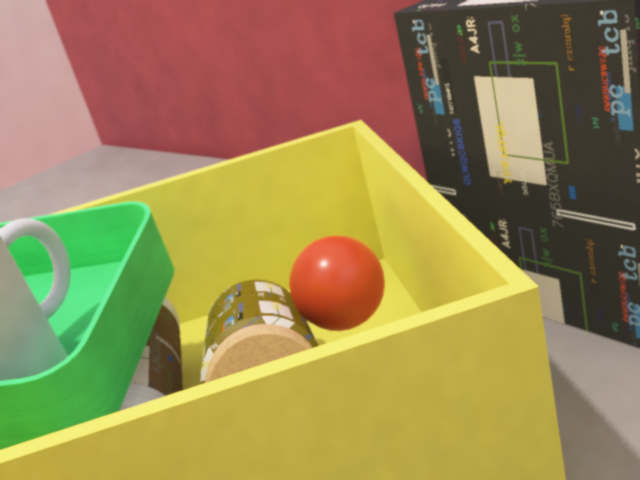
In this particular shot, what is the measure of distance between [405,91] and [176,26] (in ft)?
1.207

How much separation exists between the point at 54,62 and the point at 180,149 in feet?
6.055

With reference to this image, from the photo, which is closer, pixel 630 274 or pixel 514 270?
pixel 514 270

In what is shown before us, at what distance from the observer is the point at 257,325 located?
37.9 cm

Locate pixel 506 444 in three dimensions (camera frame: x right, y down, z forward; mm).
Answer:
(83, 91, 332)

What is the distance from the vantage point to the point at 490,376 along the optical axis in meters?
0.316

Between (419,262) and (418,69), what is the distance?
0.125m

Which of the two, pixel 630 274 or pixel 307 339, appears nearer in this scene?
pixel 307 339

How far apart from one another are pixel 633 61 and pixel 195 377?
0.344 meters

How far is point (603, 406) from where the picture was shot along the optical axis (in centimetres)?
40.5

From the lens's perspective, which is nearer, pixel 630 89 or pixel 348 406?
pixel 348 406

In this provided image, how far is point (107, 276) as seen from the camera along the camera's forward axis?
0.496 meters

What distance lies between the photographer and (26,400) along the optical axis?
35.5 centimetres

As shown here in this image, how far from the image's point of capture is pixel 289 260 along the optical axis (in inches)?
23.58

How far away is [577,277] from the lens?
0.453 metres

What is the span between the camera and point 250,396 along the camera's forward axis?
0.972 feet

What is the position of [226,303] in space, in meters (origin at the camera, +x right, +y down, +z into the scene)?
(-0.057, 0.039, 0.451)
